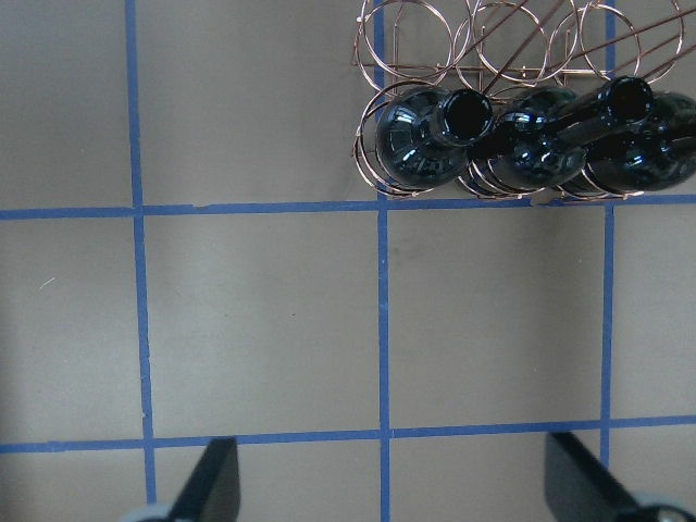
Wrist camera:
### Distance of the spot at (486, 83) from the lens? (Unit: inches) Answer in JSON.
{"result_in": 19.9}

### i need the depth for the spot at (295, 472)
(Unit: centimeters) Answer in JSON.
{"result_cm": 52.7}

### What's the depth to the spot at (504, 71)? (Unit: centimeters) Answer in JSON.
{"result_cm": 49.5}

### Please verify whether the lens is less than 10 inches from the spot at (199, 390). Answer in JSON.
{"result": false}

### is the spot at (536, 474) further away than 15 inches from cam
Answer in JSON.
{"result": true}

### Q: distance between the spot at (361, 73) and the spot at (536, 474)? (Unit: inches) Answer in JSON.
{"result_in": 18.1}

